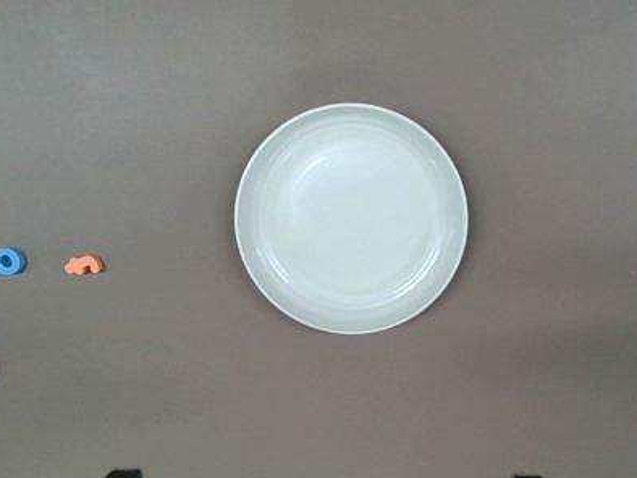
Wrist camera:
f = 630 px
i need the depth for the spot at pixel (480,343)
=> 56.3 cm
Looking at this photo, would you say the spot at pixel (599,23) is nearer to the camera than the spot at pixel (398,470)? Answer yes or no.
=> yes
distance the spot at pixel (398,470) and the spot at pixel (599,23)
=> 44.3 cm
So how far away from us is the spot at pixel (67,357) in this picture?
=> 61.0 cm
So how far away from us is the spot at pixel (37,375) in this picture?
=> 61.6 cm
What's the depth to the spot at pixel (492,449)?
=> 57.8 cm
